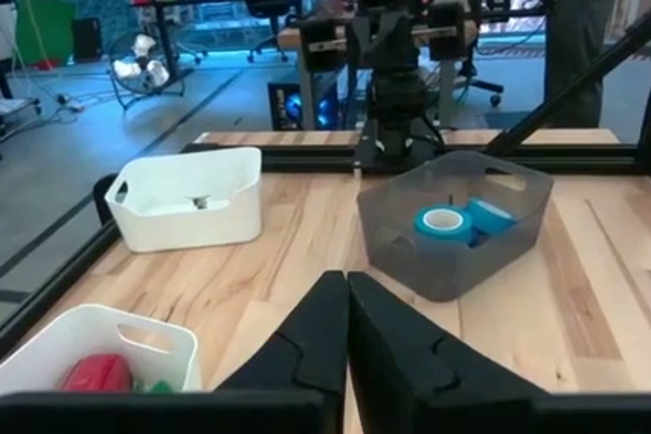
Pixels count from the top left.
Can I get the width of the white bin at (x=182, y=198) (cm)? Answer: Around 19 centimeters across.
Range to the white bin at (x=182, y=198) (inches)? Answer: I'd estimate 29 inches.
